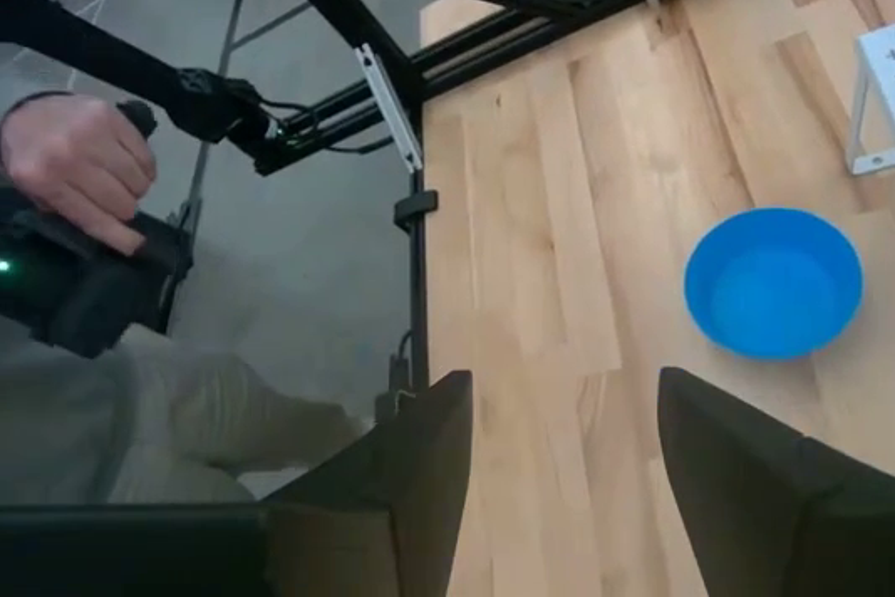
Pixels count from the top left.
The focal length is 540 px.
Looking at the image, does the blue bowl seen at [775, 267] sit to the right of the end effector? Yes
Would the blue bowl remain out ahead of the end effector after it moves 20 centimeters forward? Yes
